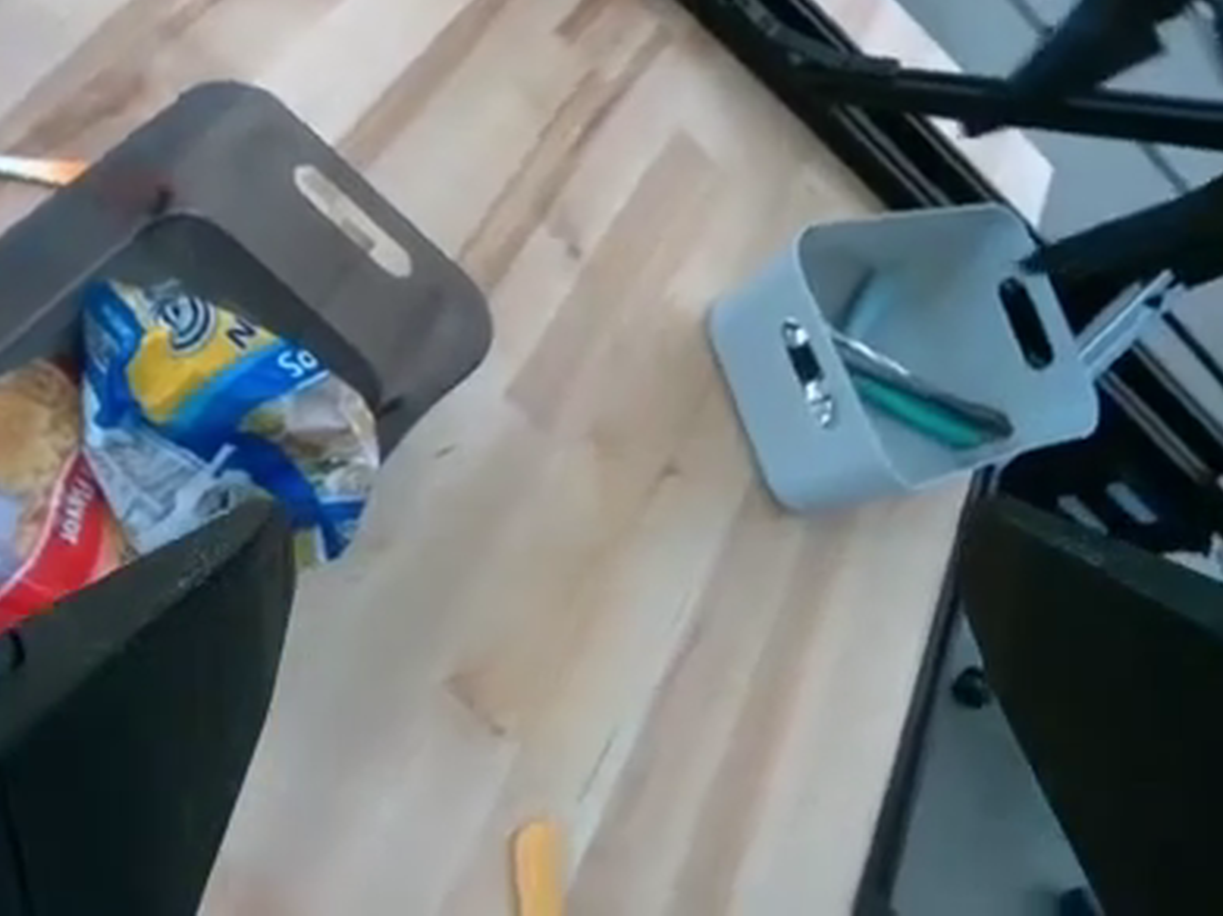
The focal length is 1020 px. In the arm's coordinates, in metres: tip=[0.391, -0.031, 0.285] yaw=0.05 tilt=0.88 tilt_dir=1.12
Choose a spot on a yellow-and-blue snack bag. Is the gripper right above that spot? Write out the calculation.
Yellow-and-blue snack bag: pixel (221, 412)
Spot straight below the gripper: (138, 704)
Error right in the image ≈ -0.005 m (measured in the arm's xy plane; from this camera angle, the point appears right of the landing spot)
Error up in the image ≈ 0.073 m
Image right, in the arm's axes = (cos(yaw), sin(yaw)) = (cos(0.05), sin(0.05)) = (0.999, 0.050)
Image up, in the arm's axes = (-sin(yaw), cos(yaw)) = (-0.050, 0.999)
Move = error right × image right + error up × image up = -0.005 × (0.999, 0.050) + 0.073 × (-0.050, 0.999) = (-0.009, 0.073) m
Target = tip + move = (0.391, -0.031) + (-0.009, 0.073) = (0.382, 0.042) m
Length of the move = √((-0.009)² + 0.073²) = 0.074 m
Lined up (within 0.02 m)? 0.074 ≥ 0.02, so no
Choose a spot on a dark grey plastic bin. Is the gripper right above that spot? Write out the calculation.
Dark grey plastic bin: pixel (192, 205)
Spot straight below the gripper: (138, 704)
Error right in the image ≈ -0.007 m (measured in the arm's xy plane; from this camera angle, the point appears right of the landing spot)
Error up in the image ≈ 0.193 m
Image right, in the arm's axes = (cos(yaw), sin(yaw)) = (cos(0.05), sin(0.05)) = (0.999, 0.050)
Image up, in the arm's axes = (-sin(yaw), cos(yaw)) = (-0.050, 0.999)
Move = error right × image right + error up × image up = -0.007 × (0.999, 0.050) + 0.193 × (-0.050, 0.999) = (-0.017, 0.192) m
Target = tip + move = (0.391, -0.031) + (-0.017, 0.192) = (0.374, 0.161) m
Length of the move = √((-0.017)² + 0.192²) = 0.193 m
Lined up (within 0.02 m)? 0.193 ≥ 0.02, so no
